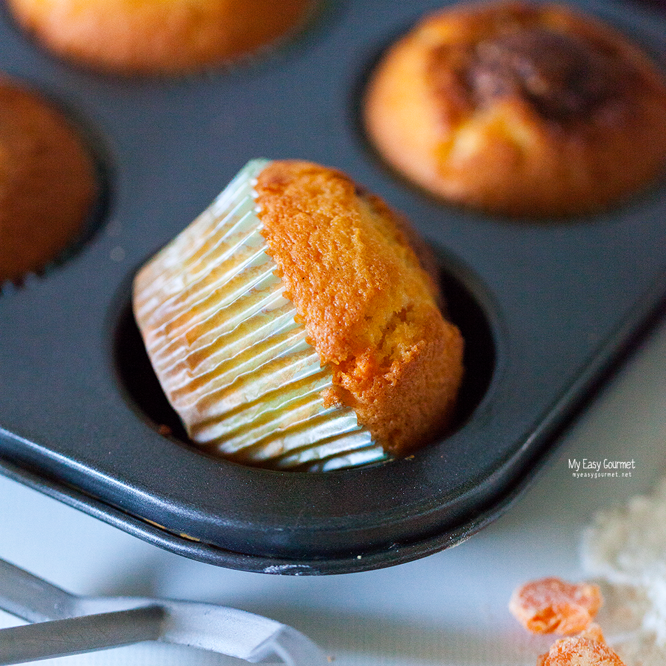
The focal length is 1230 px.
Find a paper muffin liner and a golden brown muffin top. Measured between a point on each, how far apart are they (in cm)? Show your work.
Paper muffin liner: at (240, 346), depth ~ 23.3 cm
Golden brown muffin top: at (361, 301), depth ~ 22.5 cm
Gap in the image plane ~ 2.4 cm
Depth gap = 23.3 - 22.5 = 0.8 cm
Total distance = sqrt(gap in the image plane**2 + depth gap**2) = sqrt(2.4**2 + 0.8**2) = 2.5 cm
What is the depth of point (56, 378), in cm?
24.7
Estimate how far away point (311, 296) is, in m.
0.23
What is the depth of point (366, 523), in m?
0.22
